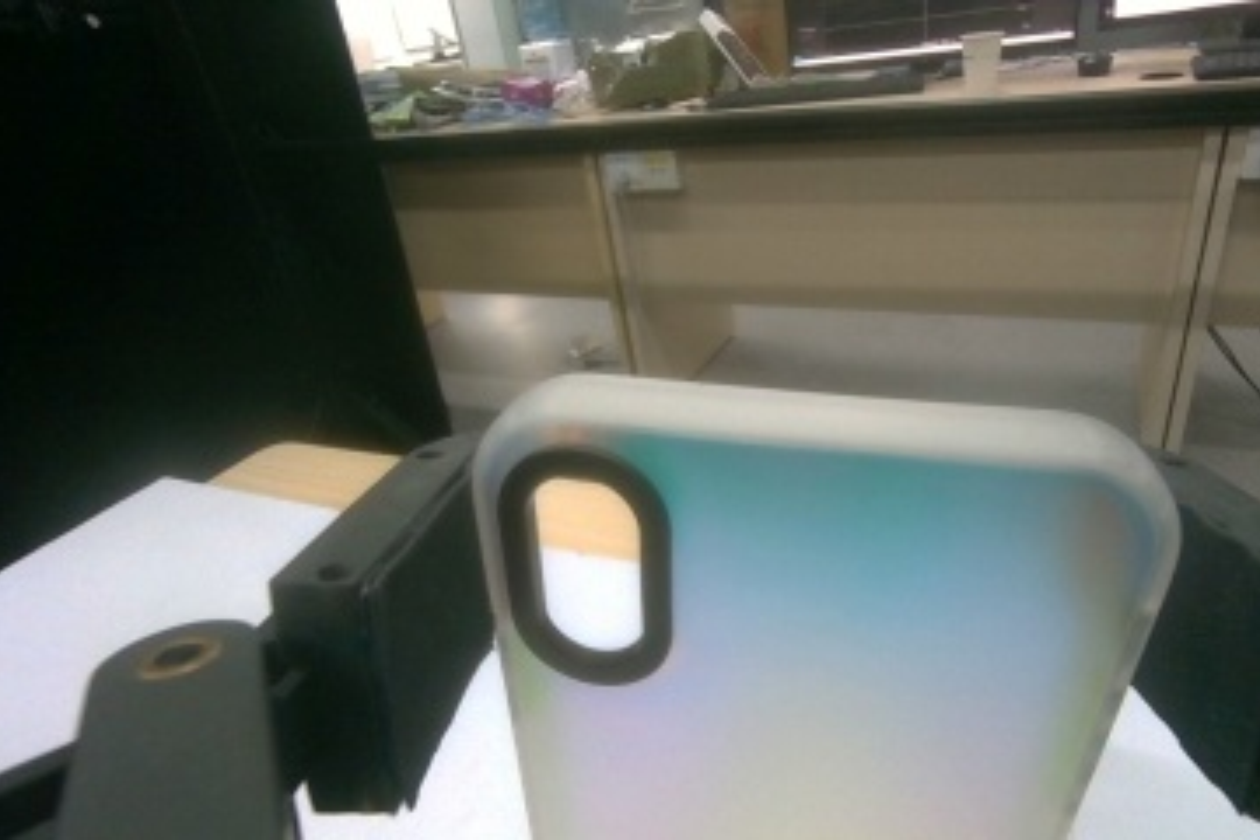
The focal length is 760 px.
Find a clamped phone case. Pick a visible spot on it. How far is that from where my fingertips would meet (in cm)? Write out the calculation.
Where the fingertips would meet: pixel (777, 465), depth ≈ 11.2 cm
Clamped phone case: pixel (834, 614), depth ≈ 7.7 cm
Ahead = object depth - fingertip depth = 7.7 - 11.2 = -3.5 cm
Right of the fingertips ≈ 0.3 cm
Down from the fingertips ≈ 1.3 cm
Distance = √(ahead² + right² + down²) = √((-3.5)² + 0.3² + 1.3²) = 3.7 cm
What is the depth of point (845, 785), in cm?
8.8
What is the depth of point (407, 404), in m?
1.507
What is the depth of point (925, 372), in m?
2.039
